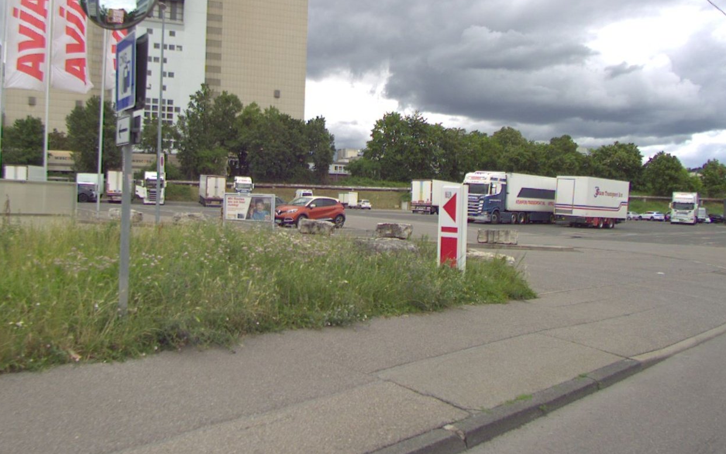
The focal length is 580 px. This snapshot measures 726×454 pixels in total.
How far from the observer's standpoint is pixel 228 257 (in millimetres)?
7100

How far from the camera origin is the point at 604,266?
1479cm

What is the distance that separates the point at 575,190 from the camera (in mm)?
49190

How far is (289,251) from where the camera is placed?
279 inches

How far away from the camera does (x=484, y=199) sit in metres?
45.4

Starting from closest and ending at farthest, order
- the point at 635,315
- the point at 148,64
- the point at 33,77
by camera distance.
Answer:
the point at 148,64 → the point at 635,315 → the point at 33,77

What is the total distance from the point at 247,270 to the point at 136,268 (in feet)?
4.23

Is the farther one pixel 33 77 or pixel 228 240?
pixel 33 77

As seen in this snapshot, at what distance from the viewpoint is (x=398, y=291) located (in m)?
7.14

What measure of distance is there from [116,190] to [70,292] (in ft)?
224

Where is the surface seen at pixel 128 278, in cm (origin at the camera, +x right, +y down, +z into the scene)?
(-199, 43, 475)

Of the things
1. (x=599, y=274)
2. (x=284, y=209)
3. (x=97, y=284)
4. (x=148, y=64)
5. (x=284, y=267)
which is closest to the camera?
(x=148, y=64)

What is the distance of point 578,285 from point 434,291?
5016mm

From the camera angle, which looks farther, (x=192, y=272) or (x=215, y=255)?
(x=215, y=255)

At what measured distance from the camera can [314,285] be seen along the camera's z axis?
6188mm

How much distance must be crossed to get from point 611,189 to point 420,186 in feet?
75.6

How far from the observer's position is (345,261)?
7458 mm

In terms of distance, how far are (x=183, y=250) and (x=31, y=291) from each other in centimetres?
206

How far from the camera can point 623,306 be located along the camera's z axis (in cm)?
903

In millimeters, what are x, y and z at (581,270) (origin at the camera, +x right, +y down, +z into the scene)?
(4882, 922, 13952)

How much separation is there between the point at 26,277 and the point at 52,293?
287 millimetres

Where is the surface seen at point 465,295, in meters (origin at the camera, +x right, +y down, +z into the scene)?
(1.32, 0.86, 7.87)

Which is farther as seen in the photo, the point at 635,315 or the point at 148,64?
the point at 635,315
